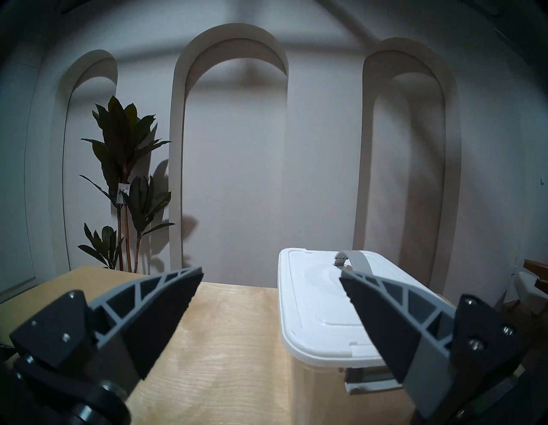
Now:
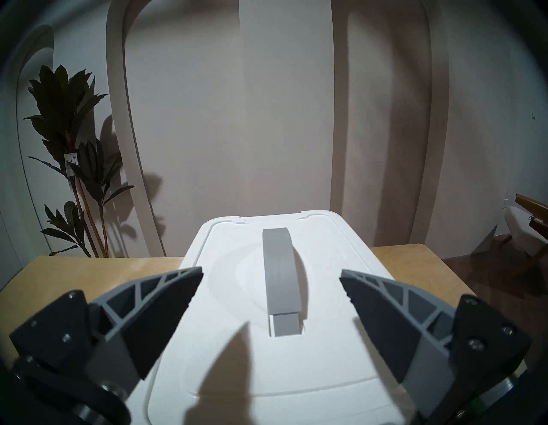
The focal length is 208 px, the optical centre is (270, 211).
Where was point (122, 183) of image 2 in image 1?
[164, 220]
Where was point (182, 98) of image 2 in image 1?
[229, 156]
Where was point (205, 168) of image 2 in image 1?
[239, 217]
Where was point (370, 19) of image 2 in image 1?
[393, 102]
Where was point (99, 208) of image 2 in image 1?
[137, 238]
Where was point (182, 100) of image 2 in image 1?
[229, 157]
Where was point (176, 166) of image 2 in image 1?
[214, 212]
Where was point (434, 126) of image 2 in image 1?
[447, 197]
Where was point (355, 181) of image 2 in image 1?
[375, 244]
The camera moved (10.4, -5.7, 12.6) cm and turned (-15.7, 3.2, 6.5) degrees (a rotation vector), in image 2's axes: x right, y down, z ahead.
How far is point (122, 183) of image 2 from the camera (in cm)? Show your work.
Match in image 1: (164, 220)
Lens distortion: too large to triangulate
Depth ≈ 126.7 cm
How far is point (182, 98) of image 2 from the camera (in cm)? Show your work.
Match in image 1: (229, 156)
Lens distortion: too large to triangulate
Depth ≈ 126.3 cm
